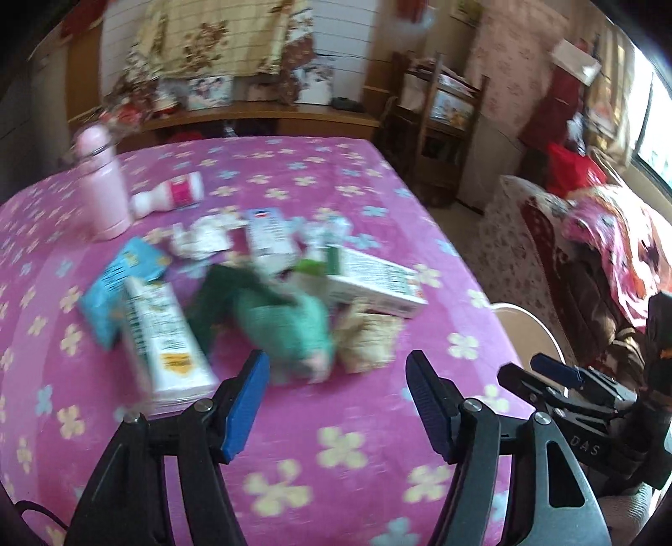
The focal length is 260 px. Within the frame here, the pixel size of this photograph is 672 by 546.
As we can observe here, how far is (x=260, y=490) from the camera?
5.43 inches

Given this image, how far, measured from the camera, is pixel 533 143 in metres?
0.963

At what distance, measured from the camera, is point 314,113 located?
111.7cm

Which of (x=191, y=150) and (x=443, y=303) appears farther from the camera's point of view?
(x=191, y=150)

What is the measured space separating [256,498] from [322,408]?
0.092 meters

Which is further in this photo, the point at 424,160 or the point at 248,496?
the point at 424,160

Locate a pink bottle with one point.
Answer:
[101, 189]

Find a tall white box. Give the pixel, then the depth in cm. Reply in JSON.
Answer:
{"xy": [164, 336], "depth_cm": 16.4}

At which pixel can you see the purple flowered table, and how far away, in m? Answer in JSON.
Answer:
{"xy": [345, 454], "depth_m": 0.168}

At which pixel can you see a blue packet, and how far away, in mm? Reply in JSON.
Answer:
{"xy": [118, 282], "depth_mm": 201}

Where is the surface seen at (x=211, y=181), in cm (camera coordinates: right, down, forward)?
(-22.1, -19.2, 39.6)

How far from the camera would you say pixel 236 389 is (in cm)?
8.4

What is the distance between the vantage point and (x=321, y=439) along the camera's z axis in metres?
0.173

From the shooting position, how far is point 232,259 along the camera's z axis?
280 millimetres

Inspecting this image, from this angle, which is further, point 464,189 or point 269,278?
point 464,189

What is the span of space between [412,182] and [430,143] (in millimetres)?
288

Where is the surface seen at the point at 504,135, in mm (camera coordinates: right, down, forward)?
(1039, -938, 1120)

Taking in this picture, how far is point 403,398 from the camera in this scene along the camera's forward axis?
20.6 cm

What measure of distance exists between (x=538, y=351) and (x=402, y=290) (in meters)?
0.442

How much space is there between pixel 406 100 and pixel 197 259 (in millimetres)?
1534

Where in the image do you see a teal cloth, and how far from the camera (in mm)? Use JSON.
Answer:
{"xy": [290, 328], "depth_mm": 183}

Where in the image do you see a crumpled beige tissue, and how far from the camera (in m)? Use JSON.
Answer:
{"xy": [370, 340], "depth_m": 0.198}

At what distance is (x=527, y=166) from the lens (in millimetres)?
1130
